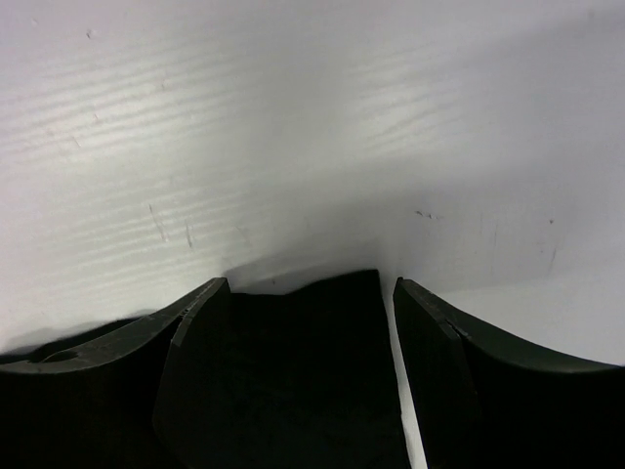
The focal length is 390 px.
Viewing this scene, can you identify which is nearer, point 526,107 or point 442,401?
point 442,401

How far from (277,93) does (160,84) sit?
4.0 centimetres

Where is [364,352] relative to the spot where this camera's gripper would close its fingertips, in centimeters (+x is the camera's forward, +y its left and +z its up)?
(1.0, -2.3, -2.9)

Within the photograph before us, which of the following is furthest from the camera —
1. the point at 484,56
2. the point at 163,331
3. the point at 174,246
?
the point at 174,246

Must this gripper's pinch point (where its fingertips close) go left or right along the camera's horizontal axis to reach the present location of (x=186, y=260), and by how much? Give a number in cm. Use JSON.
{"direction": "left", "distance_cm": 4.8}

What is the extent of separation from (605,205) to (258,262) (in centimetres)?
13.1

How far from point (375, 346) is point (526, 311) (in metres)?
0.06

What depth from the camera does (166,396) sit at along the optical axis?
88 millimetres

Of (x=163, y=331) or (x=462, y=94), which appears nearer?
(x=163, y=331)

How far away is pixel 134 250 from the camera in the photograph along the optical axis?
0.15 meters

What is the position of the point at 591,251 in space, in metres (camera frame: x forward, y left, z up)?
(0.146, -0.108, -0.007)

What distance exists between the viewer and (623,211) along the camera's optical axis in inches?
5.54

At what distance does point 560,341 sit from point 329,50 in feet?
0.48

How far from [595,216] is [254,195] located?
127 mm

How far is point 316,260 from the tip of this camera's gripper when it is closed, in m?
0.01

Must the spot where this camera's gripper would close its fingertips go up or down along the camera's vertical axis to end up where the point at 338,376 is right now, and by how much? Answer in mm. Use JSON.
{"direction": "down", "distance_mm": 40}

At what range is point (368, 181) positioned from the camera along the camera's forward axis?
13.9 centimetres

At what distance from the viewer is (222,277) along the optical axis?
14.3 centimetres

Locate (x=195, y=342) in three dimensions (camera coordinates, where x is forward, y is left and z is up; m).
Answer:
(0.108, 0.032, -0.031)

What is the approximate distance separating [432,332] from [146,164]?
0.11 meters

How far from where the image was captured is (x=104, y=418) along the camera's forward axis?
2.44 inches

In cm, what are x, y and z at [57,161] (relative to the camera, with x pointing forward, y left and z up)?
(14.0, 9.2, 2.6)

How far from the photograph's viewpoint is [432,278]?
0.15 meters

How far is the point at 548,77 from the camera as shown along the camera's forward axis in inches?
5.02

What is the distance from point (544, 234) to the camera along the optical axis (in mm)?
144

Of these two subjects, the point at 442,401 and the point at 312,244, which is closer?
the point at 442,401

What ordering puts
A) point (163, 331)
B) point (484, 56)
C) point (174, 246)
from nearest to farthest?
point (163, 331) → point (484, 56) → point (174, 246)
